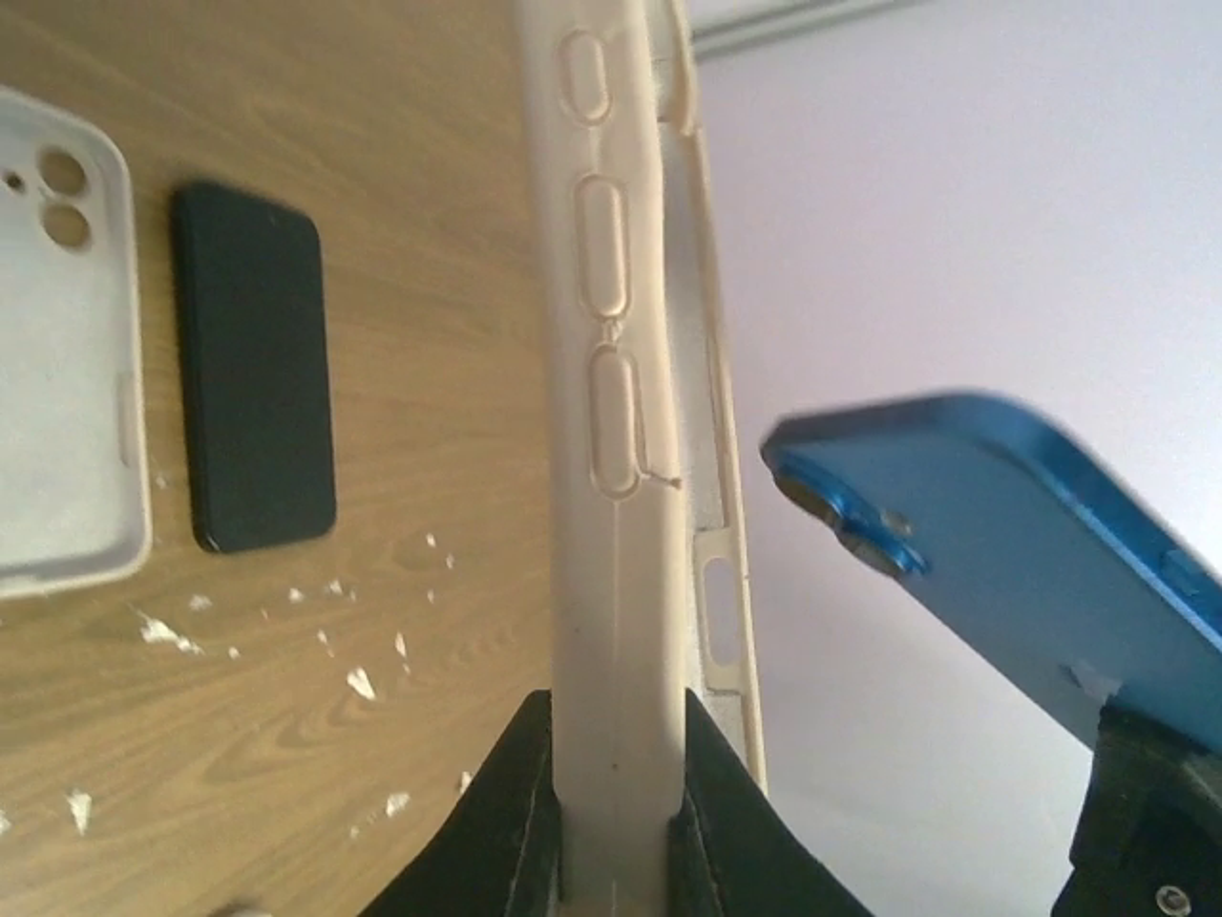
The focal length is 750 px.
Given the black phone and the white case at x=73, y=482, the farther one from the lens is the black phone.
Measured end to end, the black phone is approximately 5.7 in.
